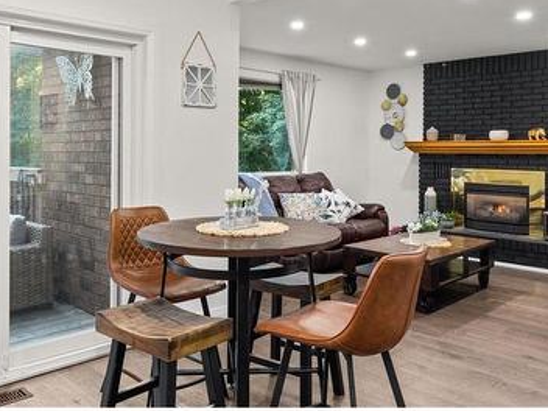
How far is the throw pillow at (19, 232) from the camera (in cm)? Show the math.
Edge pixels: (18, 214), (18, 245)
Physical span ≈ 17.8 cm
Span in pixels = 245 - 214 = 31 px
Focal length ≈ 530 px
Depth = focal length * physical span / span in pixels = 530 * 17.8 / 31 = 304.3 cm
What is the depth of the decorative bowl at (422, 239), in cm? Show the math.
Edge pixels: (408, 240), (441, 237)
Physical span ≈ 28.4 cm
Span in pixels = sqrt((441 - 408)^2 + (240 - 237)^2) = 33 px
Depth = focal length * physical span / span in pixels = 530 * 28.4 / 33 = 456.1 cm
